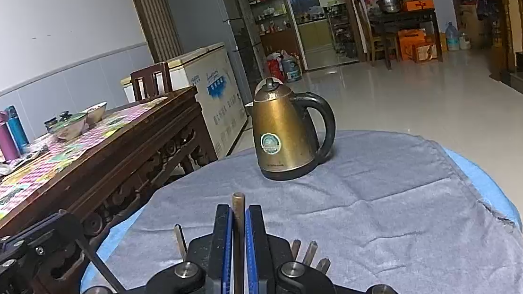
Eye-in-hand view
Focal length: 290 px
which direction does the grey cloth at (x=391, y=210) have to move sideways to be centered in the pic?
Left.
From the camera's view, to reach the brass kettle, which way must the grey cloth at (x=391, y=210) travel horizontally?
Left.
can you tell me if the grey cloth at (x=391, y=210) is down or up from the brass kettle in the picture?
Down.
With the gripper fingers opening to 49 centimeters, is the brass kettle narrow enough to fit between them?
Yep.
